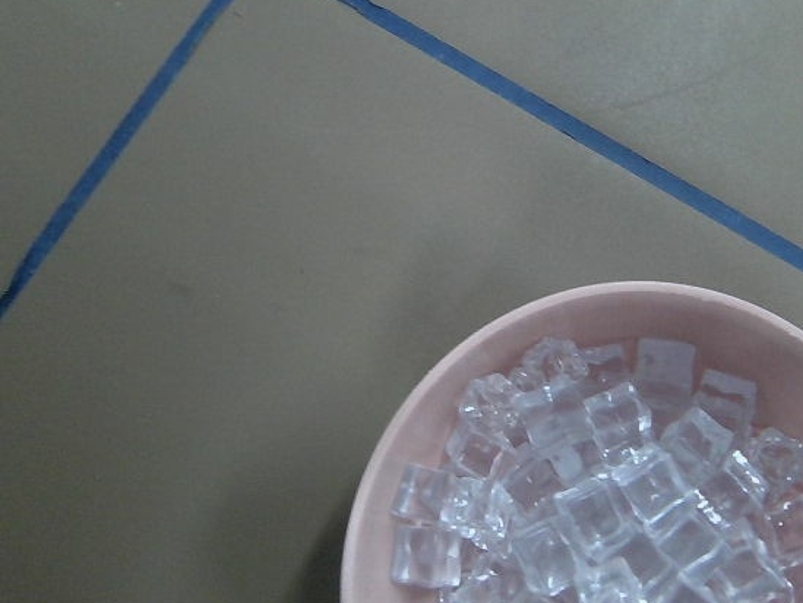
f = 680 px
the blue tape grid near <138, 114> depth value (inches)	13.6
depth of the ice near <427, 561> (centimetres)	27.1
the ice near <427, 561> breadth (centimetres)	2.7
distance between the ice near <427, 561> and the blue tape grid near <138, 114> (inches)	10.3
